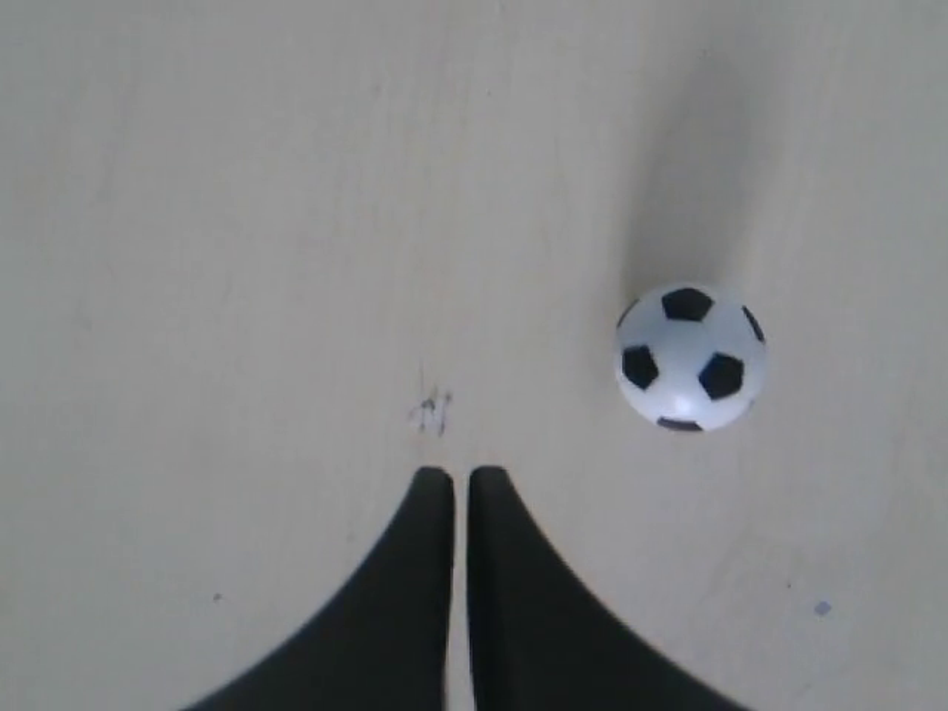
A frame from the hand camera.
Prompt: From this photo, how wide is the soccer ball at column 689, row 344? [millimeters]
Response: about 33 mm

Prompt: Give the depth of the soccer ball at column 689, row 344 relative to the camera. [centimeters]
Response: about 16 cm

